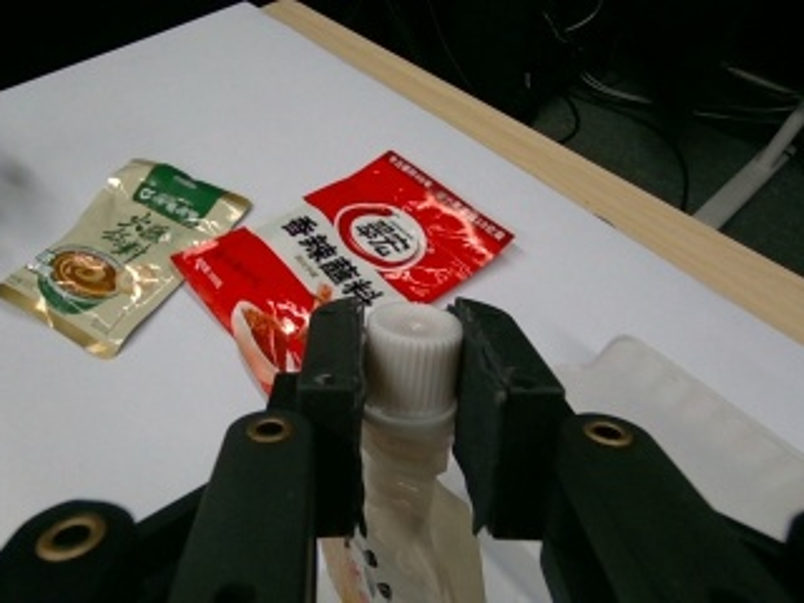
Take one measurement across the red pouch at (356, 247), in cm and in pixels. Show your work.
Real span ≈ 22.3 cm
Edges: (222, 321), (456, 194)
Apparent span = √((456 - 222)² + (321 - 194)²) = 266 px
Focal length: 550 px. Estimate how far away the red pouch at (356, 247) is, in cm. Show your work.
Depth = focal length × real span / apparent span = 550 × 22.3 / 266 = 46.1 cm
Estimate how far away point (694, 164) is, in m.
1.555
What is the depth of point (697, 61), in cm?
136.1
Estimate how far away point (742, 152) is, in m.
1.578
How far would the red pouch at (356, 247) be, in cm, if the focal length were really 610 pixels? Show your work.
Depth = focal length × real span / apparent span = 610 × 22.3 / 266 = 51.1 cm
